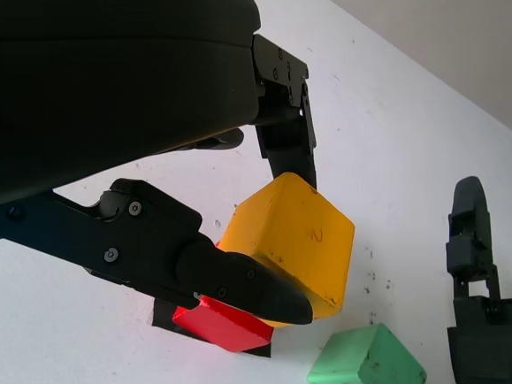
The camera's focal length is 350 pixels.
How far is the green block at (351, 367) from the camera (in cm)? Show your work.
Actual size ~ 6.6 cm
Edges: (313, 367), (422, 367)
Apparent size = 422 - 313 = 109 px
Distance = focal length * actual size / apparent size = 350 * 6.6 / 109 = 21.2 cm
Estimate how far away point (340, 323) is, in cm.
26.2
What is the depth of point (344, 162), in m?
0.339
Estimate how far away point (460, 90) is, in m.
0.538
